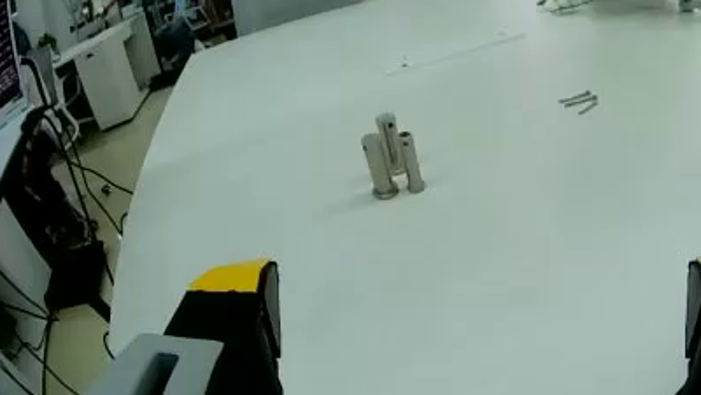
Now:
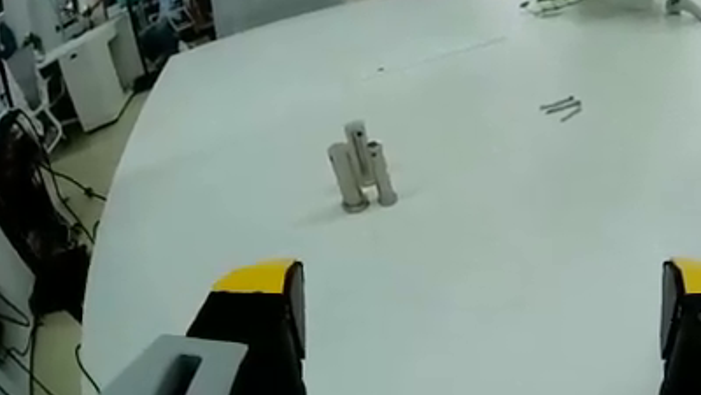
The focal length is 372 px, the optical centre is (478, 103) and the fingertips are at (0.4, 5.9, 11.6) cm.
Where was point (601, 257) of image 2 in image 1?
[620, 248]
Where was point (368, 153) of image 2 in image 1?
[399, 143]
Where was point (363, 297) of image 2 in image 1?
[394, 279]
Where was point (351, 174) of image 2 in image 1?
[383, 163]
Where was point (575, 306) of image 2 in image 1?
[596, 294]
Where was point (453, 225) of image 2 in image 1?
[479, 212]
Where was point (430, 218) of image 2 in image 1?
[456, 206]
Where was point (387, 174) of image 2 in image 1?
[416, 163]
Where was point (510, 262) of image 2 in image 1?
[534, 248]
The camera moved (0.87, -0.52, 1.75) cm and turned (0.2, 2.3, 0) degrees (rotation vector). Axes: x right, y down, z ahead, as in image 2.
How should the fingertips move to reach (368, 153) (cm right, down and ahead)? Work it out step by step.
In image 1: (399, 143)
Lens distortion: too large to triangulate
Depth by eye ≈ 31.0 cm
Right of the camera ≈ -9.5 cm
Down from the camera ≈ 4.3 cm
From the fingertips = (right, down, depth) - fingertips = (-9.5, 4.3, 31.0) - (0.4, 5.9, 11.6) = (-9.9, -1.6, 19.4) cm
If I closed now, would that point be between the fingertips? no
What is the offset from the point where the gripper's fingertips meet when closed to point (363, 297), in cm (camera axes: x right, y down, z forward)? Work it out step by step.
In image 1: (394, 279)
Lens distortion: too large to triangulate
Depth by eye ≈ 23.8 cm
Right of the camera ≈ -8.5 cm
Down from the camera ≈ 14.3 cm
From the fingertips = (right, down, depth) - fingertips = (-8.5, 14.3, 23.8) - (0.4, 5.9, 11.6) = (-8.9, 8.4, 12.2) cm
If I closed now, would that point be between the fingertips? no
